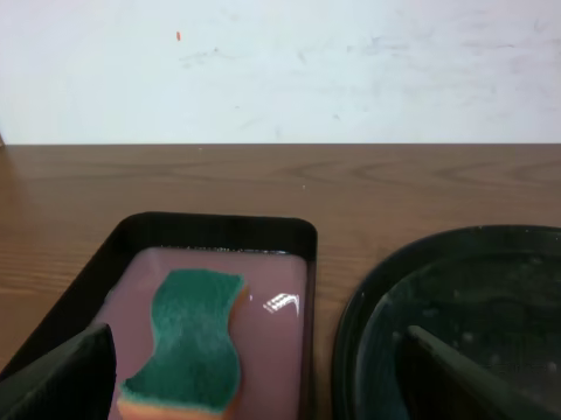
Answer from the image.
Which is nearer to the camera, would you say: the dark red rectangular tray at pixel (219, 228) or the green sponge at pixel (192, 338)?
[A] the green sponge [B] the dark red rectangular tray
[A]
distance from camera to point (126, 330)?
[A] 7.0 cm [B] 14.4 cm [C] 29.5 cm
[C]
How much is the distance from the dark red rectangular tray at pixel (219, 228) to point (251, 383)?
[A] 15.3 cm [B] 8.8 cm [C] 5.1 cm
[A]
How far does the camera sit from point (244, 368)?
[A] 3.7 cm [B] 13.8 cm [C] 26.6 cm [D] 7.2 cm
[C]
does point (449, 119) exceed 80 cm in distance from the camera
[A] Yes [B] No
[B]
